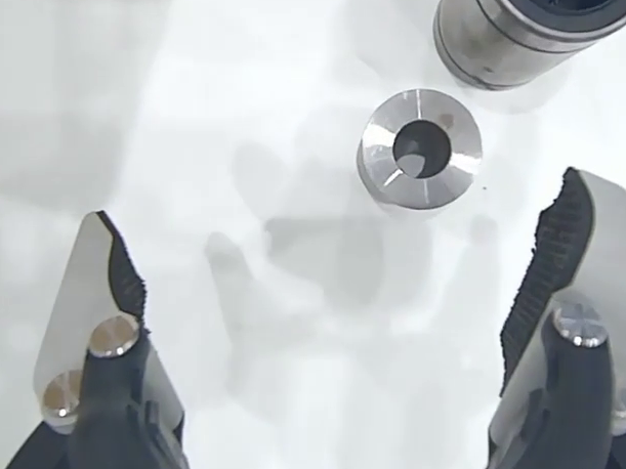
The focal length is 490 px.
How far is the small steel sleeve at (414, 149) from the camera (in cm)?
15.3
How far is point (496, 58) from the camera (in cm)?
16.3
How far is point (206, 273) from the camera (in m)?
0.202
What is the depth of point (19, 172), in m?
0.202
